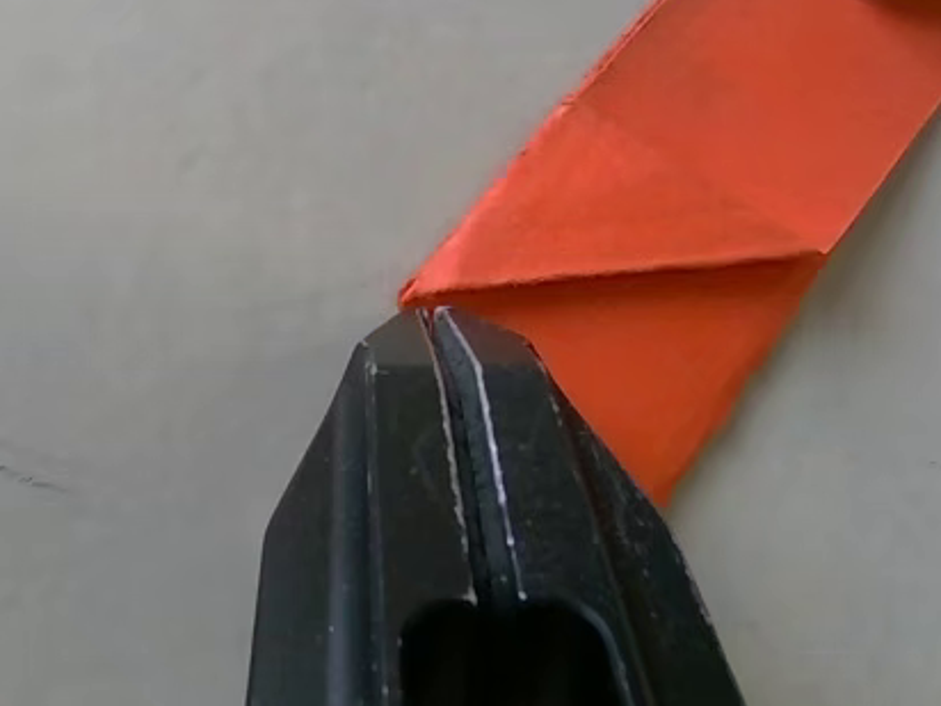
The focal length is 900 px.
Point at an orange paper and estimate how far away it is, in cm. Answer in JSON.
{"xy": [658, 231], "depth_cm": 10.7}
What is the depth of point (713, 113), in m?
0.12
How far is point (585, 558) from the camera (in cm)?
6.1
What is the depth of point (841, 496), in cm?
10.1
